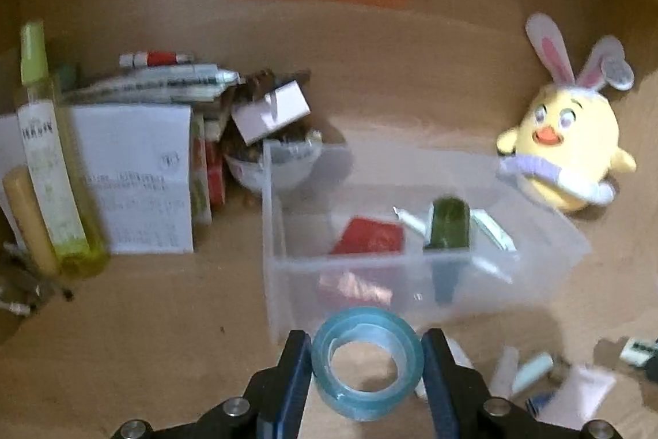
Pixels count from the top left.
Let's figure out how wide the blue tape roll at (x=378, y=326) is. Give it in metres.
Something like 0.040 metres.
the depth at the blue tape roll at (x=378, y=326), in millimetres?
Somewhere near 126 millimetres.
